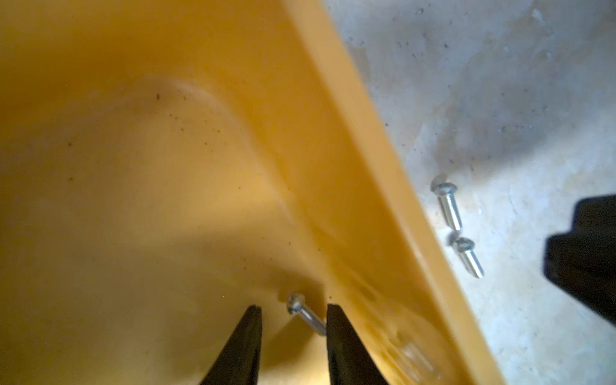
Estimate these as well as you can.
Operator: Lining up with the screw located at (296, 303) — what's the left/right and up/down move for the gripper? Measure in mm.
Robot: left: 3, up: 6
